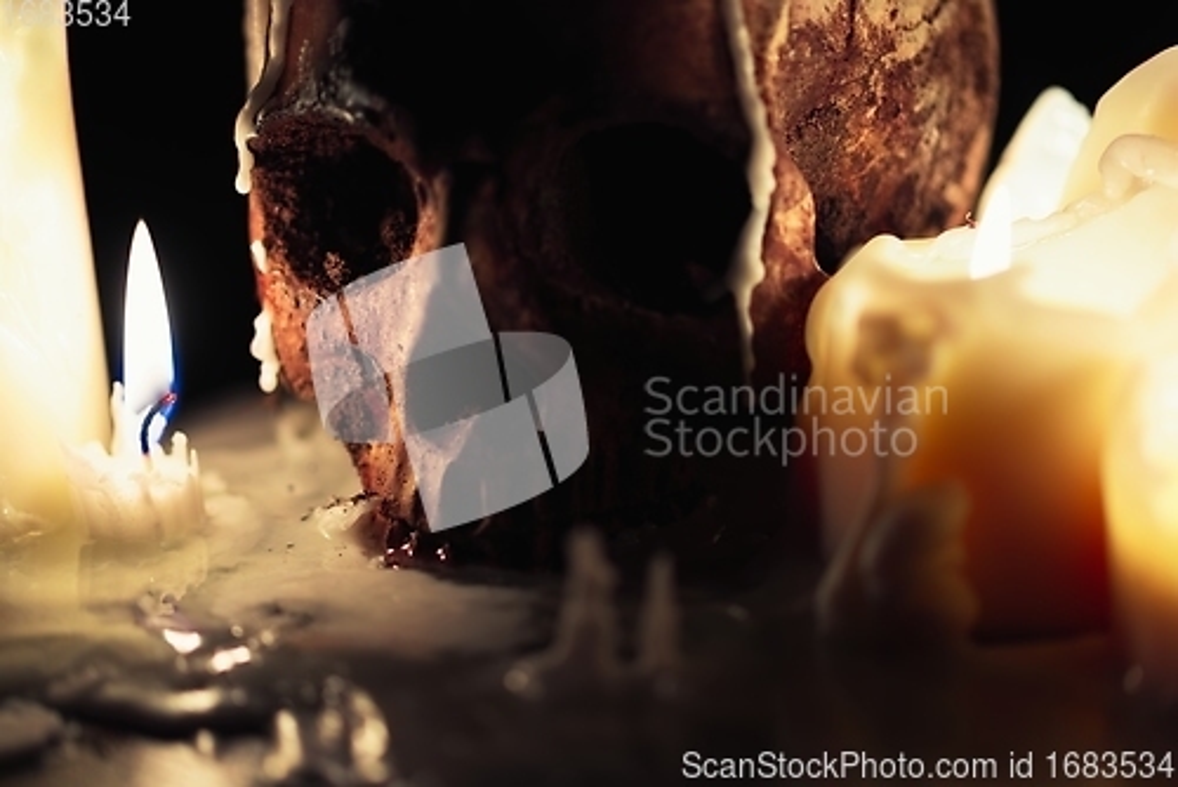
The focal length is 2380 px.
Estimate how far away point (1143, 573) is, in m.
0.403
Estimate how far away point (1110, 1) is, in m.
0.625
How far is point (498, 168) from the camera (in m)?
0.434
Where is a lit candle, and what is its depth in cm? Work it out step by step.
Pixel: (137, 430)
Endpoints: (137, 540), (144, 227)
Span in the image = √((144 - 137)² + (540 - 227)²) = 313 px
Real span ≈ 6.2 cm
Depth = focal length · real span / span in the image = 2380 · 6.2 / 313 = 47.1 cm
